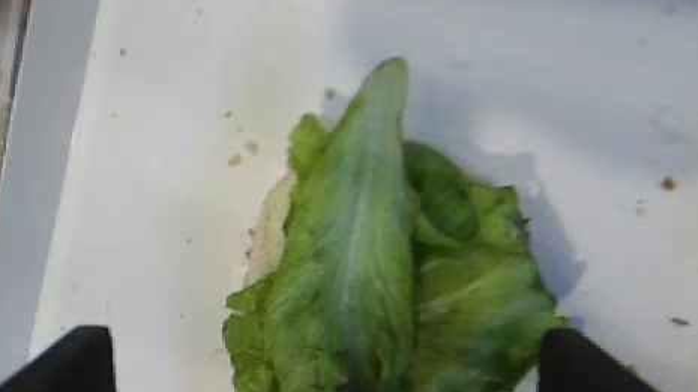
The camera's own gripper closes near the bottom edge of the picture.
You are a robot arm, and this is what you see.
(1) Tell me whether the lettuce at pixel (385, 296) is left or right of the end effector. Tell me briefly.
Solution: Hmm, right.
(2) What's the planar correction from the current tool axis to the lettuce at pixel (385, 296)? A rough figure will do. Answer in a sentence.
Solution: Move the gripper 2 cm right and 3 cm down.
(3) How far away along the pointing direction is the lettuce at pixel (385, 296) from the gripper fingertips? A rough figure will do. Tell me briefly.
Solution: Looks like 7 cm.
